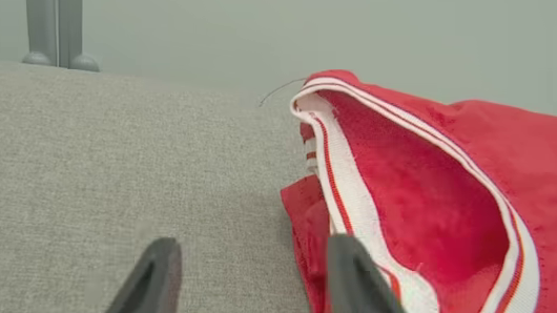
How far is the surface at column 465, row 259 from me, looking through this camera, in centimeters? 21.6
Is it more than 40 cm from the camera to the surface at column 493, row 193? no
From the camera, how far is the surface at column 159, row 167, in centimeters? 29.8
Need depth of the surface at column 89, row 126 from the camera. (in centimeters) 31.6
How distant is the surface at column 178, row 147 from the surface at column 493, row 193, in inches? 7.2
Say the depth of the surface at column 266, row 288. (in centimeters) 23.9
